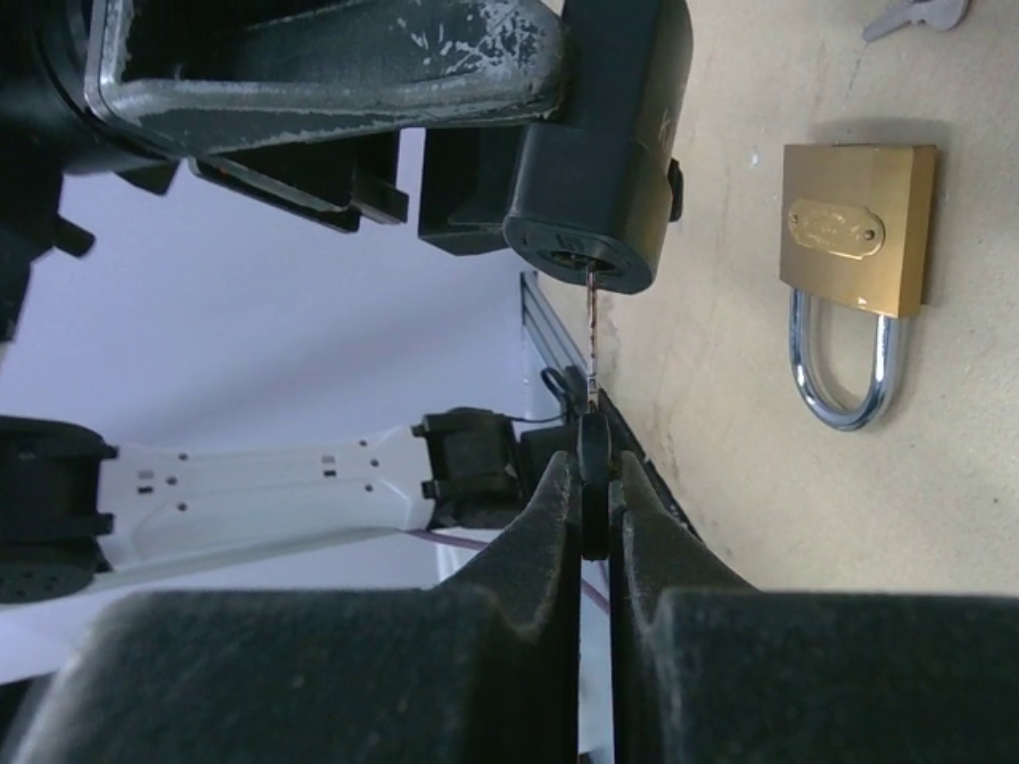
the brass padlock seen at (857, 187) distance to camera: 21cm
